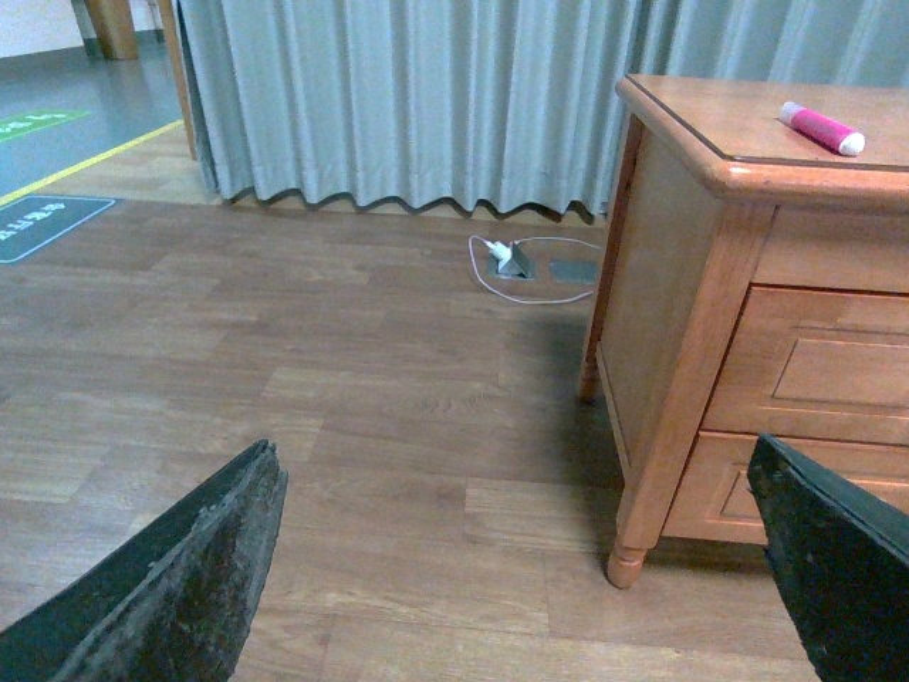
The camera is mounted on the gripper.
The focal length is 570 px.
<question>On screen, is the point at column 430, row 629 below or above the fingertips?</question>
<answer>Below</answer>
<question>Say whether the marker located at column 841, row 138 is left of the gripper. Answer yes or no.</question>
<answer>No</answer>
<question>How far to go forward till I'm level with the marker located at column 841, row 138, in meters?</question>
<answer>About 0.337 m</answer>
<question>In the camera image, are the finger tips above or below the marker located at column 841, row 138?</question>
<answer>Below</answer>
